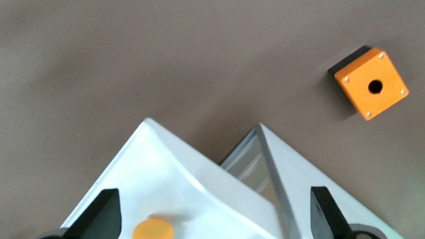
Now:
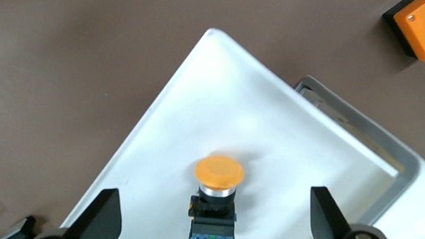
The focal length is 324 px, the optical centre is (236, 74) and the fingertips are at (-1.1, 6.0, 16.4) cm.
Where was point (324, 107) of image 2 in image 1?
[262, 162]
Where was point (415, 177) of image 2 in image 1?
out of view
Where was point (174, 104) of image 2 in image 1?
[117, 177]
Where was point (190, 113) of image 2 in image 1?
[131, 185]
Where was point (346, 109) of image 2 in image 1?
[274, 171]
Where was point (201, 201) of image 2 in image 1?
out of view
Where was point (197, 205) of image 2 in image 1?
out of view
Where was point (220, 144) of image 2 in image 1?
[157, 208]
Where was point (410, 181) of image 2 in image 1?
out of view
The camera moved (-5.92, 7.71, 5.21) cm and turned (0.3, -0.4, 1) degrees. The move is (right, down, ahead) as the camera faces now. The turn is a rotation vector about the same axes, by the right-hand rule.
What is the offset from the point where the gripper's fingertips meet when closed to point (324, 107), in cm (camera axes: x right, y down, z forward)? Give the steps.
Match in image 1: (262, 162)
Lens distortion: small
Corrected for the turn = (262, 162) rotated by (-0.3, 0.4, -1) degrees = (266, 163)
Disparity in x = 266 - 324 = -58 px
Pixels from centre = 266 - 236 = 30 px
Depth = (focal length * move right - pixels from centre * move ahead) / disparity = (324 * (-5.92) - 30 * 5.21) / (-58) = (-1918.08 - 156.3) / (-58) = -2074.38 / (-58) = 35.8 cm
Right of the camera = (x - centre x) * depth / focal length = (324 - 236) * 35.8 / 324 = 9.7 cm
Down from the camera = (y - centre y) * depth / focal length = (107 - 74) * 35.8 / 324 = 3.6 cm
Offset = (right, down, depth) - fingertips = (9.7, 3.6, 35.8) - (-1.1, 6.0, 16.4) = (10.8, -2.4, 19.4) cm
Would the fingertips close on that exact spot? no
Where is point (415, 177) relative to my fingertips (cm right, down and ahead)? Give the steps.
Match in image 1: out of view, so can't triangulate
Depth ~ 20.2 cm
Right of the camera ~ 11.3 cm
Down from the camera ~ 6.5 cm
Offset = (right, down, depth) - fingertips = (11.3, 6.5, 20.2) - (-1.1, 6.0, 16.4) = (12.4, 0.5, 3.8) cm
Would the fingertips close on that exact spot? no
